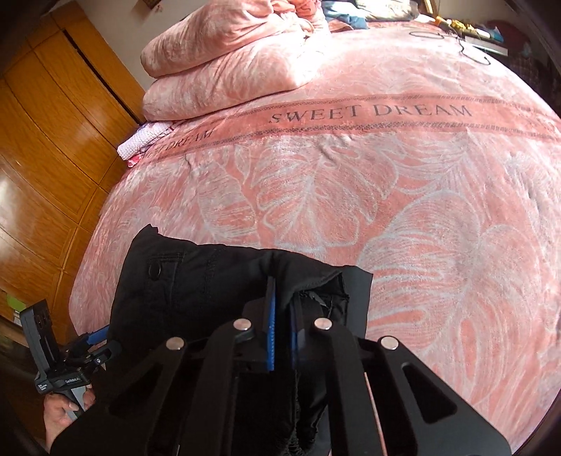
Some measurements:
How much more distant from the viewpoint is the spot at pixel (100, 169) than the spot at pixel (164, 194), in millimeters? ~879 millimeters
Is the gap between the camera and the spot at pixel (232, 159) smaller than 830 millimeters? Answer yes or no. yes
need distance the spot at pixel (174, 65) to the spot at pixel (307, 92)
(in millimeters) ~448 millimeters
